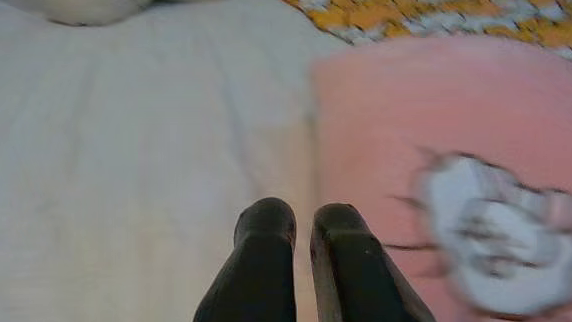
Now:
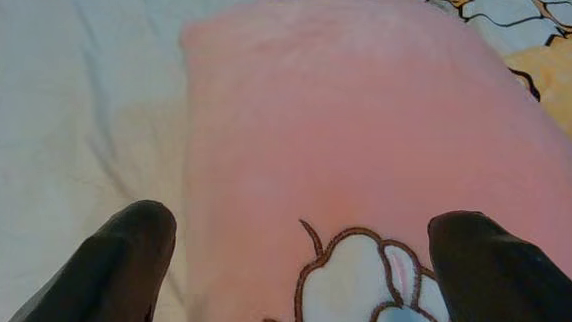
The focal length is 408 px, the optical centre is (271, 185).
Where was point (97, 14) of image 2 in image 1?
[234, 65]
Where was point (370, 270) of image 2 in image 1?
[483, 169]
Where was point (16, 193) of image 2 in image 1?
[175, 171]
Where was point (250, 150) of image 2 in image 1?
[384, 110]
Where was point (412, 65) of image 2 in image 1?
[513, 63]
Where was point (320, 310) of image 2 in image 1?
[445, 187]
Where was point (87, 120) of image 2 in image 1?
[228, 130]
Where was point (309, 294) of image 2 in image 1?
[436, 179]
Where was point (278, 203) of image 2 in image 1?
[409, 133]
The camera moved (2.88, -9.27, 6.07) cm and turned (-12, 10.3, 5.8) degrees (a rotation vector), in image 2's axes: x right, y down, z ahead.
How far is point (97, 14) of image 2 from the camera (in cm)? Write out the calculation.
Same point in image 1: (234, 65)
Lens distortion: small
Without the rotation = (234, 65) rotated by (12, -10.3, -5.8) degrees = (132, -33)
Parallax in y = -33 − 14 = -47 px
Pixels from centre = -33 − 185 = -218 px
Depth = (focal length × move down − pixels from centre × move ahead) ÷ parallax = (408 × (-9.27) − (-218) × 6.07) ÷ (-47) = (-3782.16 − (-1323.26)) ÷ (-47) = -2458.9 ÷ (-47) = 52.3 cm
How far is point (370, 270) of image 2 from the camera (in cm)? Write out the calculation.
Same point in image 1: (483, 169)
Lens distortion: small
Without the rotation = (483, 169) rotated by (12, -10.3, -5.8) degrees = (396, 68)
Parallax in y = 68 − 270 = -202 px
Pixels from centre = 68 − 185 = -117 px
Depth = (focal length × move down − pixels from centre × move ahead) ÷ parallax = (408 × (-9.27) − (-117) × 6.07) ÷ (-202) = (-3782.16 − (-710.19)) ÷ (-202) = -3071.97 ÷ (-202) = 15.2 cm
